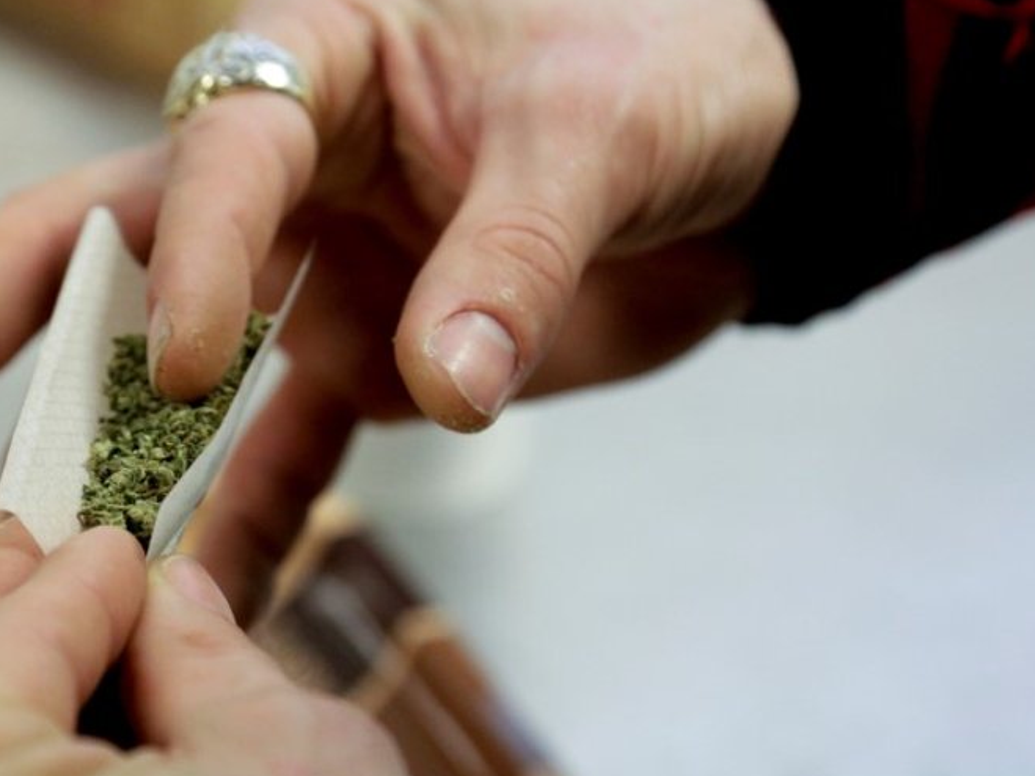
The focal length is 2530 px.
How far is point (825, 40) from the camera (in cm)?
45.9
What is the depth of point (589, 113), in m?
0.422
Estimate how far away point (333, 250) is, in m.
0.482
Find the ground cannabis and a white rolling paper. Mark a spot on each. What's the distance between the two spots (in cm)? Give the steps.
Ground cannabis: at (151, 435), depth ≈ 37.8 cm
White rolling paper: at (82, 395), depth ≈ 38.4 cm
Offset across the image ≈ 1.3 cm
Depth offset = 38.4 - 37.8 = 0.6 cm
Straight-line distance = √(offset across the image² + depth offset²) = √(1.3² + 0.6²) = 1.4 cm
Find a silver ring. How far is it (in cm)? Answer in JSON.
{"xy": [233, 73], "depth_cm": 43.1}
